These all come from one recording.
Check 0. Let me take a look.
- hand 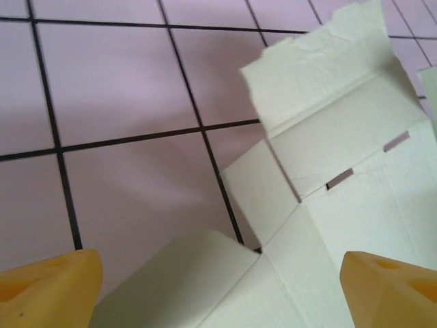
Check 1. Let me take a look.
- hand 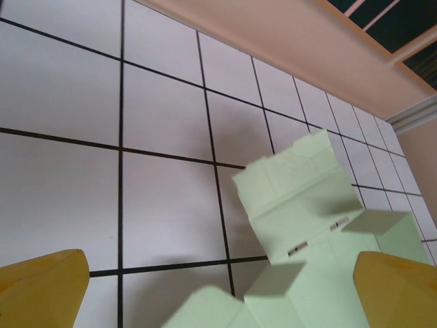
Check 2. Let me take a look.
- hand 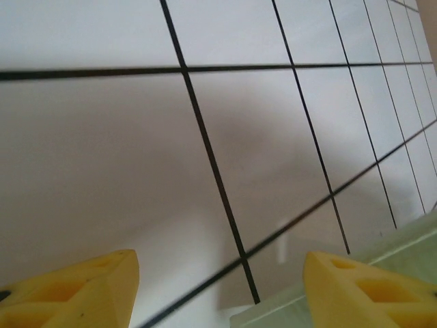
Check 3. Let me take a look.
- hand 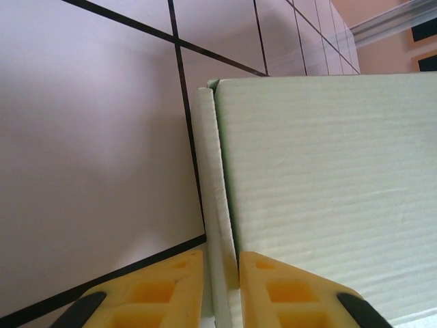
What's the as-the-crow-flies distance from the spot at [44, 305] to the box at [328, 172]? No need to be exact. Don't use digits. Eleven centimetres
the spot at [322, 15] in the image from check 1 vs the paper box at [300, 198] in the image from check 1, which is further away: The spot at [322, 15] in the image from check 1
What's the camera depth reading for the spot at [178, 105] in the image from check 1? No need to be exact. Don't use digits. Twenty-nine centimetres
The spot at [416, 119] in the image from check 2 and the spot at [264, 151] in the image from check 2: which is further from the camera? The spot at [416, 119] in the image from check 2
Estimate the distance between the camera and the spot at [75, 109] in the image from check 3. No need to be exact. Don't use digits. Nine centimetres
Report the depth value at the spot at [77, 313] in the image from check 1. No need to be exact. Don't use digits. Nine centimetres
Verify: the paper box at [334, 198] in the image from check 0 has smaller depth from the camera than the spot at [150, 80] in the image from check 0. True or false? True
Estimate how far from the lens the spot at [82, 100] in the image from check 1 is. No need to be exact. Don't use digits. Twenty-three centimetres
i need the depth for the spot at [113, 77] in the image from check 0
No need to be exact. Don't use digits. Twenty centimetres
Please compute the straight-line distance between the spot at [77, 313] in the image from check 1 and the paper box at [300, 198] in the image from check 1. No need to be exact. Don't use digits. Eighteen centimetres
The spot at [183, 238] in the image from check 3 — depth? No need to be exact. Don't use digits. Twelve centimetres
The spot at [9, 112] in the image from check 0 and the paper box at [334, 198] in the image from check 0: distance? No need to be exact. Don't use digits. Twenty-one centimetres
